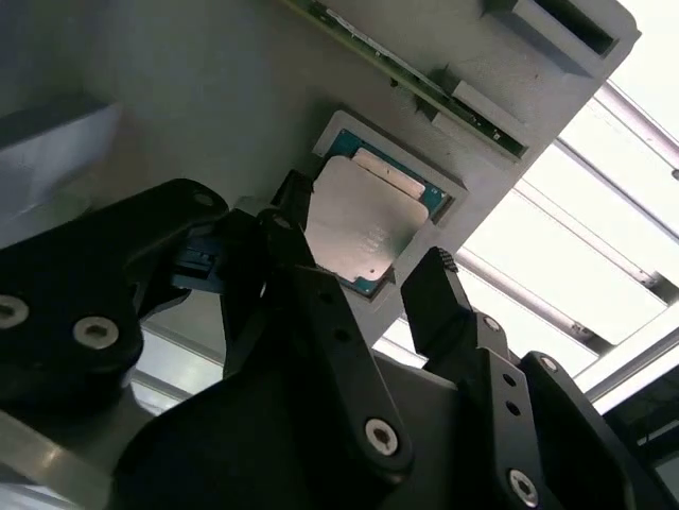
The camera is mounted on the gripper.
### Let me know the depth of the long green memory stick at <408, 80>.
about 12.7 cm

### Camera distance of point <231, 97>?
about 15.0 cm

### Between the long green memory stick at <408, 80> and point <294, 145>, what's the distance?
about 5.1 cm

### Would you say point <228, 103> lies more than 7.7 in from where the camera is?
no

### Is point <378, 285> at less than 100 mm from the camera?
no

